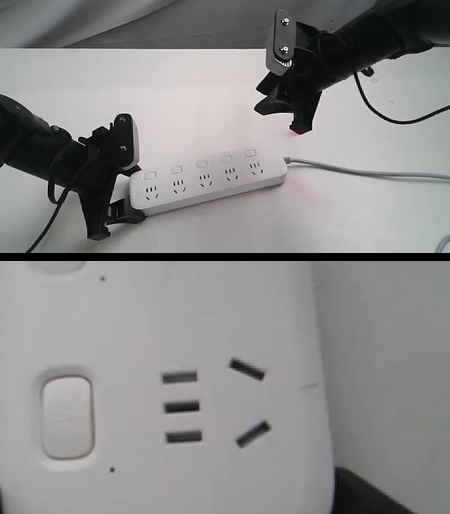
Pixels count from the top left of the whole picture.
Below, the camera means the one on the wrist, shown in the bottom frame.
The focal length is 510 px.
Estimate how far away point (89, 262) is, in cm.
11.0
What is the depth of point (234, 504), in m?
0.098
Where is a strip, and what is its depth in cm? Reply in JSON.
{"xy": [164, 300], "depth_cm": 10.6}
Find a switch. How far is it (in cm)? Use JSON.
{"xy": [66, 415], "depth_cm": 10.5}
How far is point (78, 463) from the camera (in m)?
0.103
